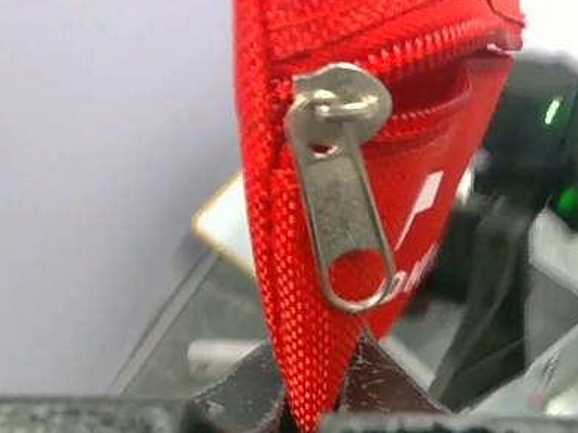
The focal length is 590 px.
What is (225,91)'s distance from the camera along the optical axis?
878 millimetres

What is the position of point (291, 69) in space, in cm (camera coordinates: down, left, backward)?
(-1.9, 0.0, -7.6)

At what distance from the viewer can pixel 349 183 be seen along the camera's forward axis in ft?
0.26

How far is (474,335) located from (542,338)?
49.7 cm

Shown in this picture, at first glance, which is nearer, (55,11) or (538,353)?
(55,11)

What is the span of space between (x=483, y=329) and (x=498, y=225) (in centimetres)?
5.6

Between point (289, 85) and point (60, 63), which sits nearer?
point (289, 85)

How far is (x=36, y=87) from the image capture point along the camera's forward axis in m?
0.58

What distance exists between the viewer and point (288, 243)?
0.265ft

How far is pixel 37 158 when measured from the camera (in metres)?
0.59

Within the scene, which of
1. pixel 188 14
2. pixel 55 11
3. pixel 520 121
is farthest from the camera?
pixel 188 14

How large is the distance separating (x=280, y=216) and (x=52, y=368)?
0.66 metres

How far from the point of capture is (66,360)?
0.68m

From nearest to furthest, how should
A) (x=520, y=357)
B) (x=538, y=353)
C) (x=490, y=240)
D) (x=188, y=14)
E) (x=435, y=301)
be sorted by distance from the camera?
1. (x=490, y=240)
2. (x=520, y=357)
3. (x=435, y=301)
4. (x=538, y=353)
5. (x=188, y=14)

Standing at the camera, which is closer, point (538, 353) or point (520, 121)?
point (520, 121)

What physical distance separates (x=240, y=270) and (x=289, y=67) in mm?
844

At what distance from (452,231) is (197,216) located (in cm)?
57.9

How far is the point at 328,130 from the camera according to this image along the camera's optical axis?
3.05 inches

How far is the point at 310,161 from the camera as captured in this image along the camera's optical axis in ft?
0.25

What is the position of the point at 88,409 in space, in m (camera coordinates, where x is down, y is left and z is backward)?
(0.012, 0.012, -0.038)

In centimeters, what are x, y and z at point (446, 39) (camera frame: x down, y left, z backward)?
(-2.7, -2.4, -8.8)

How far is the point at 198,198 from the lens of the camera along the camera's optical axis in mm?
868

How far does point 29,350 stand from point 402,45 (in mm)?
635
